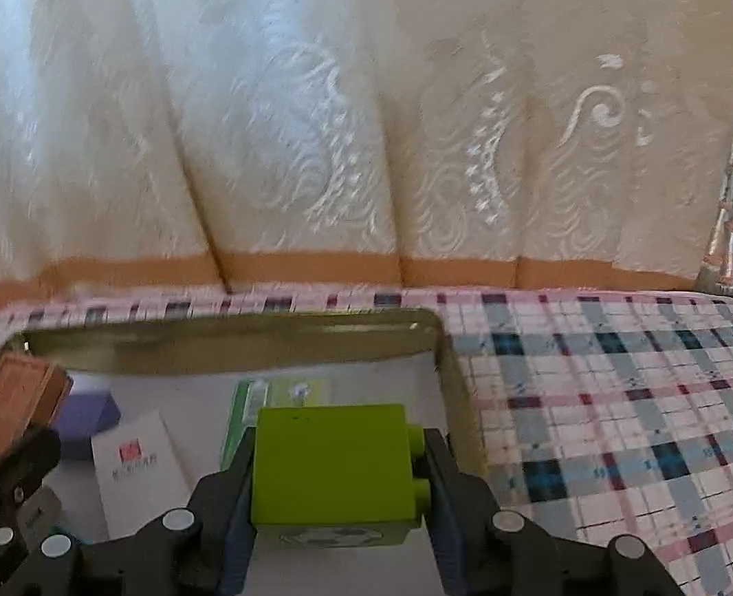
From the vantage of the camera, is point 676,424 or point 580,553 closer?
point 580,553

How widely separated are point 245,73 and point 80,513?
0.285m

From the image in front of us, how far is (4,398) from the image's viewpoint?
0.420ft

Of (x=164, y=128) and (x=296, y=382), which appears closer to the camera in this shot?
(x=296, y=382)

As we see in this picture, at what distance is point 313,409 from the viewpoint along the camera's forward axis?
10.3cm

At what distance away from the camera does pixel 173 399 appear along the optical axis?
0.228 metres

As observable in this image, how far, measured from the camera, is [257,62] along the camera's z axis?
24.5 centimetres

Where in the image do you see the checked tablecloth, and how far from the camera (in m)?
(645,407), 0.217 m

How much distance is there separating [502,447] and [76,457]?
235mm

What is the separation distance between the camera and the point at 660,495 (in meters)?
0.163

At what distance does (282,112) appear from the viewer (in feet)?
0.873

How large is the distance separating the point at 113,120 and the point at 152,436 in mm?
234

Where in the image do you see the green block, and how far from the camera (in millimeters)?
(335, 466), 93 millimeters

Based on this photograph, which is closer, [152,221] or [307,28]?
[307,28]

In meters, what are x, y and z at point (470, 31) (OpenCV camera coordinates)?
(0.070, -0.175, 0.231)

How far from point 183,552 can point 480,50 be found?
295 mm

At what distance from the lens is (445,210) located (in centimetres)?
30.8

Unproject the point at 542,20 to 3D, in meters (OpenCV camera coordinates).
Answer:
(0.118, -0.184, 0.217)

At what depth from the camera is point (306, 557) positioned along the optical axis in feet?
0.491
